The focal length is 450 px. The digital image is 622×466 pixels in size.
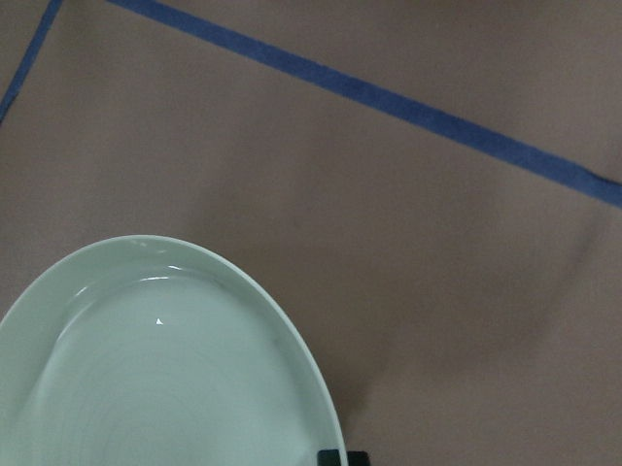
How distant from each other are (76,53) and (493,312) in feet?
0.860

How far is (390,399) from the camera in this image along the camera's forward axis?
0.621 ft

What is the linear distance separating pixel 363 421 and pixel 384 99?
5.55 inches

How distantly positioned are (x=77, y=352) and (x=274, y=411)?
99mm

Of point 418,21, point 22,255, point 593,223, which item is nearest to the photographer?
point 593,223

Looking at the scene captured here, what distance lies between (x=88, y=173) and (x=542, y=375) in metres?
0.242

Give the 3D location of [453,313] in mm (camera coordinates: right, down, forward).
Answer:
(58, 32, 185)

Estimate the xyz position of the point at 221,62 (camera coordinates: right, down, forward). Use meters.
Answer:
(-0.046, -0.089, 0.231)

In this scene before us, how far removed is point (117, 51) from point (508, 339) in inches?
9.72

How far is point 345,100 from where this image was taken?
209 mm

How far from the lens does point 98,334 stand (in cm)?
20.8

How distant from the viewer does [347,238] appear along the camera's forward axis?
0.662ft

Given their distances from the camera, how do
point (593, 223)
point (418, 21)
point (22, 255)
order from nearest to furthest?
point (593, 223)
point (418, 21)
point (22, 255)

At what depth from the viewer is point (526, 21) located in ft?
0.617

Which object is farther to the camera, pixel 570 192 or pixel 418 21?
pixel 418 21

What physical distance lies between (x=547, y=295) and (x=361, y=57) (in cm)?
13.0

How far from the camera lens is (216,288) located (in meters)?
0.196

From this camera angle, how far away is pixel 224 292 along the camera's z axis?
195 millimetres

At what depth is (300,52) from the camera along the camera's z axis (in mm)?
218

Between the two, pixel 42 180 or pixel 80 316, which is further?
pixel 42 180

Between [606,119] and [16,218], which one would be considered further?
[16,218]

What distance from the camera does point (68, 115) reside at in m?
0.259

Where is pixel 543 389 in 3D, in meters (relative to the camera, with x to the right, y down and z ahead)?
(0.089, 0.059, 0.173)
